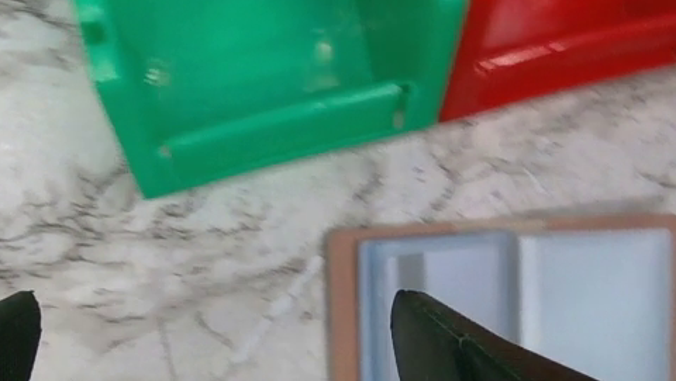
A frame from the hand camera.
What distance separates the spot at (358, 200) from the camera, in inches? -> 11.1 inches
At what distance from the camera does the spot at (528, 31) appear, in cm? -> 29.3 centimeters
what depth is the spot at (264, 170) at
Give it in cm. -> 27.1 centimeters
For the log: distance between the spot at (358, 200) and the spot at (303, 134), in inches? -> 2.3 inches
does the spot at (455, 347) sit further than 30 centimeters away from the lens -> no
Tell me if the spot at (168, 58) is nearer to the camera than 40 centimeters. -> yes
